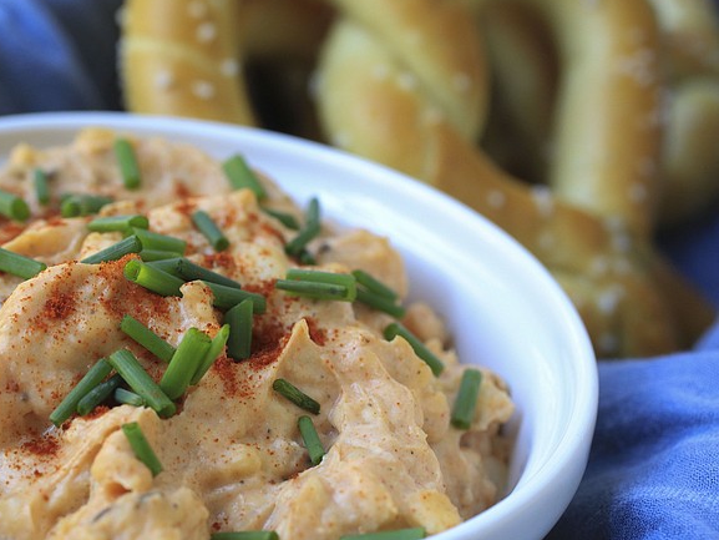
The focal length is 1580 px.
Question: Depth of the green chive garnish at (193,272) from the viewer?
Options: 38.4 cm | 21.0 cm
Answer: 21.0 cm

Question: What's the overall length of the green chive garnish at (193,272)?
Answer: 1.2 cm.

